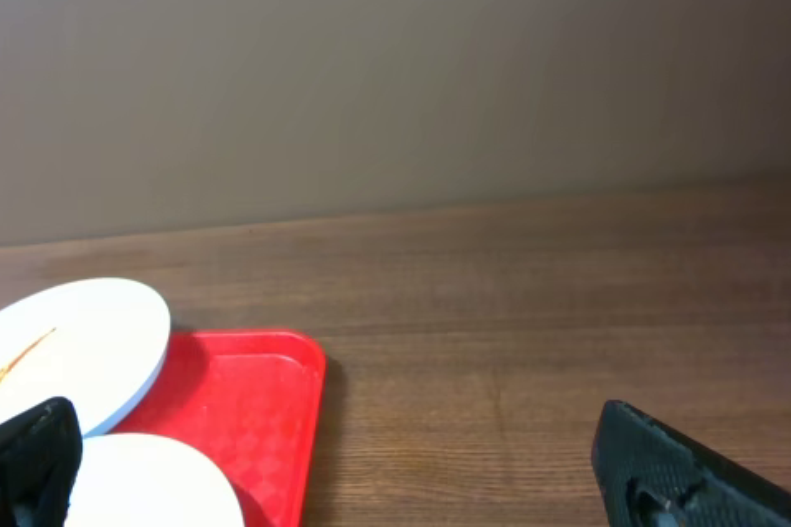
1. If the tray at (230, 402) were pushed sideways toward the image's nearest edge, would it go right or left?
left
2. To slide the plate at (71, 346) away from the centre of the photo, which side of it should you push on, left or right?
right
3. Which way, right or left, should you tell someone standing behind the camera and facing the same way to turn so the tray at (230, 402) is straight ahead?
left
